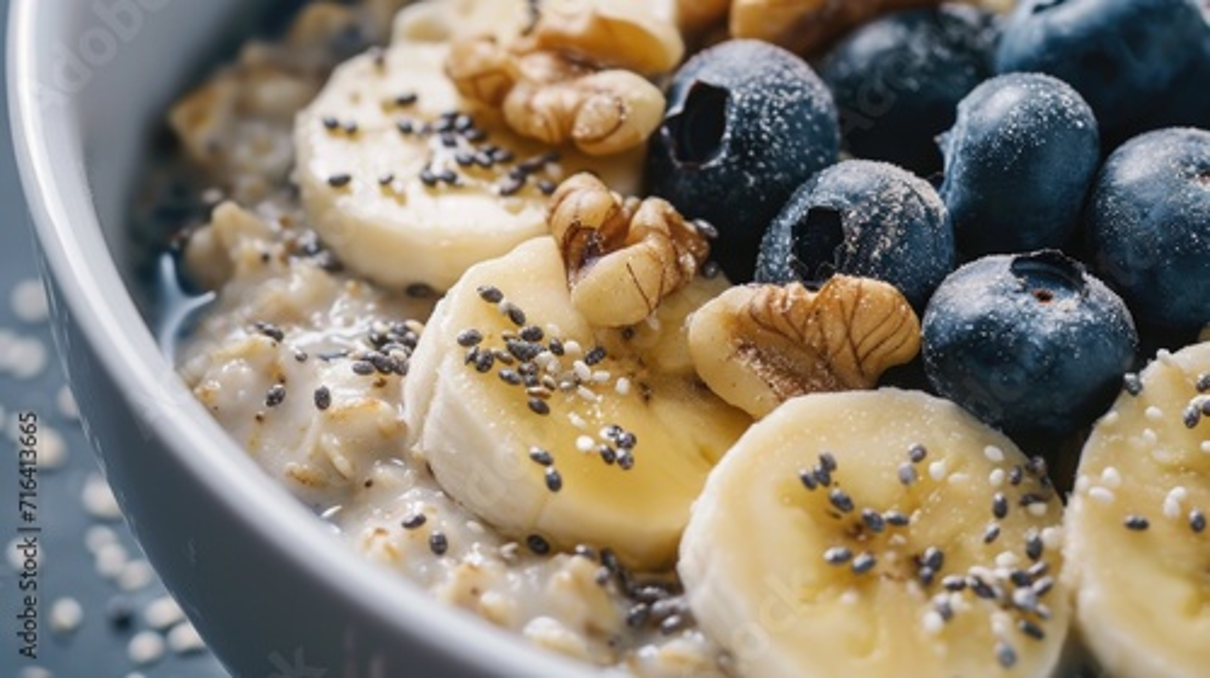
**teleop here, will the banana slice at (424, 170) fit between the pads at 4 cm open? (Y/N)**
Y.

**gripper aperture needed for the blueberry at (741, 141)? Measure in cm. Tell me briefly.**
Probably around 1.9 cm.

**How far does the walnut piece at (799, 340) extend at its longest? Measure in cm. Answer in a sentence.**
It comes to about 1.8 cm.

